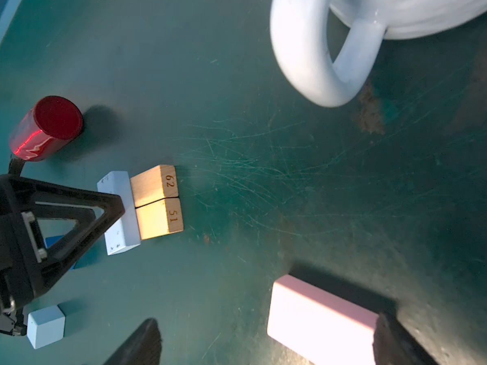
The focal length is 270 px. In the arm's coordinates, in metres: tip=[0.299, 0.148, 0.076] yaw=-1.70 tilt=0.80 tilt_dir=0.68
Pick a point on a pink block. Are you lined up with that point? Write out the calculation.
Pink block: pixel (318, 324)
Where the gripper would land if lowered vertically: (329, 280)
Gap right in the picture ≈ -0.001 m
Gap up in the picture ≈ -0.017 m
Picture right, in the arm's axes = (cos(yaw), sin(yaw)) = (cos(-1.70), sin(-1.70)) = (-0.129, -0.992)
Picture up, in the arm's axes = (-sin(yaw), cos(yaw)) = (0.992, -0.129)
Move = gap right × picture right + gap up × picture up = -0.001 × (-0.129, -0.992) + (-0.017) × (0.992, -0.129) = (-0.017, 0.003) m
Target = tip + move = (0.299, 0.148) + (-0.017, 0.003) = (0.282, 0.151) m
Length of the move = √((-0.017)² + 0.003²) = 0.017 m
Lined up (within 0.02 m)? 0.017 < 0.02, so yes
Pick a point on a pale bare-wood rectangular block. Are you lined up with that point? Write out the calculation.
Pale bare-wood rectangular block: pixel (155, 185)
Where the gripper would land if lowered vertically: (329, 280)
Gap right in the picture ≈ -0.135 m
Gap up in the picture ≈ 0.050 m
Picture right, in the arm's axes = (cos(yaw), sin(yaw)) = (cos(-1.70), sin(-1.70)) = (-0.129, -0.992)
Picture up, in the arm's axes = (-sin(yaw), cos(yaw)) = (0.992, -0.129)
Move = gap right × picture right + gap up × picture up = -0.135 × (-0.129, -0.992) + 0.050 × (0.992, -0.129) = (0.067, 0.127) m
Target = tip + move = (0.299, 0.148) + (0.067, 0.127) = (0.366, 0.275) m
Length of the move = √(0.067² + 0.127²) = 0.144 m
Lined up (within 0.02 m)? 0.144 ≥ 0.02, so no
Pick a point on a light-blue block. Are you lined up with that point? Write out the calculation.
Light-blue block: pixel (44, 320)
Where the gripper would land if lowered vertically: (329, 280)
Gap right in the picture ≈ -0.356 m
Gap up in the picture ≈ -0.102 m
Picture right, in the arm's axes = (cos(yaw), sin(yaw)) = (cos(-1.70), sin(-1.70)) = (-0.129, -0.992)
Picture up, in the arm's axes = (-sin(yaw), cos(yaw)) = (0.992, -0.129)
Move = gap right × picture right + gap up × picture up = -0.356 × (-0.129, -0.992) + (-0.102) × (0.992, -0.129) = (-0.055, 0.366) m
Target = tip + move = (0.299, 0.148) + (-0.055, 0.366) = (0.244, 0.514) m
Length of the move = √((-0.055)² + 0.366²) = 0.370 m
Lined up (within 0.02 m)? 0.370 ≥ 0.02, so no
